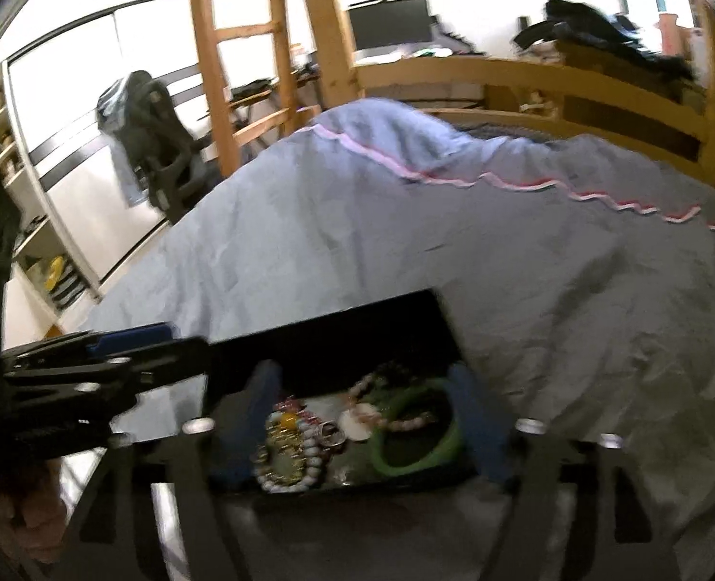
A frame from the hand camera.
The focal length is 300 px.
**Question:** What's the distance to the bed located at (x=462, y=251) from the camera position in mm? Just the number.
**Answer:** 293

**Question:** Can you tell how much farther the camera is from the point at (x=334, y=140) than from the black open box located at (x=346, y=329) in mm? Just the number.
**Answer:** 224

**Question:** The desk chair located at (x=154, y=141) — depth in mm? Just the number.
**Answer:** 1007

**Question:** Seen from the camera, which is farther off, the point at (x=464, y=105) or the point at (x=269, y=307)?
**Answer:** point at (x=464, y=105)

